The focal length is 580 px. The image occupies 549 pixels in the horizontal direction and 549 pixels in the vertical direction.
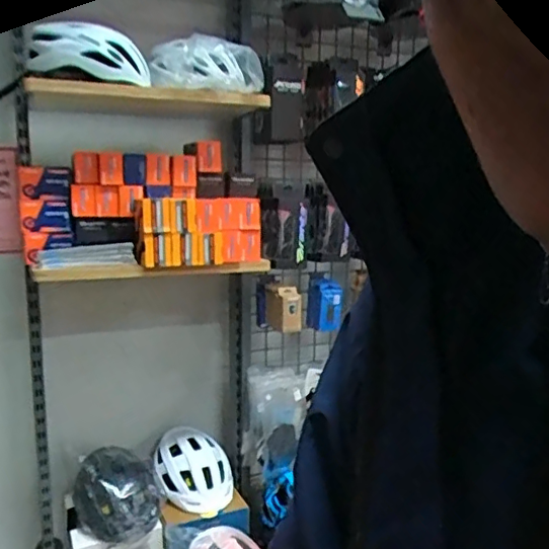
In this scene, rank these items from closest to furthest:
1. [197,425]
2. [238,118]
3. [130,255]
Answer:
1. [130,255]
2. [238,118]
3. [197,425]

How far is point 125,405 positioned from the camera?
166.7cm

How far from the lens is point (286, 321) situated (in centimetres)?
147.8

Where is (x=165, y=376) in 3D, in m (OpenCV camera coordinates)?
(-0.325, 0.304, 1.727)

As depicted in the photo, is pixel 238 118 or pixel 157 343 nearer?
pixel 238 118

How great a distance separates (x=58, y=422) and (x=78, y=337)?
228 millimetres

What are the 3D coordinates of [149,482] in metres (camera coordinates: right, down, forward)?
(-0.332, 0.553, 1.536)

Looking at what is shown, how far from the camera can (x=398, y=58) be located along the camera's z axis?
1553 mm

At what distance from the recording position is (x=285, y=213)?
1447 mm

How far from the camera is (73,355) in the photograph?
157.0 cm

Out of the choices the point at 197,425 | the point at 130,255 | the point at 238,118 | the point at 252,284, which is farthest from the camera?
the point at 197,425

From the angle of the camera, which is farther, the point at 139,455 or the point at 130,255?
the point at 139,455

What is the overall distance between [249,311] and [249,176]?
381 mm

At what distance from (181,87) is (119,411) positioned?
96.3 cm

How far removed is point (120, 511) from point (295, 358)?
24.29 inches

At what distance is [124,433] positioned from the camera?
1.653m

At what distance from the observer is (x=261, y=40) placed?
4.574ft

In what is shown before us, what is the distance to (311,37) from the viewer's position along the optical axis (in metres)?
1.446

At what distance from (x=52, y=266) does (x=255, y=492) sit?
87.1 cm

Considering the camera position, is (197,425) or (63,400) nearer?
(63,400)

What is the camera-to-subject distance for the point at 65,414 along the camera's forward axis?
60.92 inches

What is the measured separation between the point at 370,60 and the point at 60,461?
53.27 inches

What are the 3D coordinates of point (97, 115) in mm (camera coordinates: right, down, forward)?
(-419, -375, 1370)
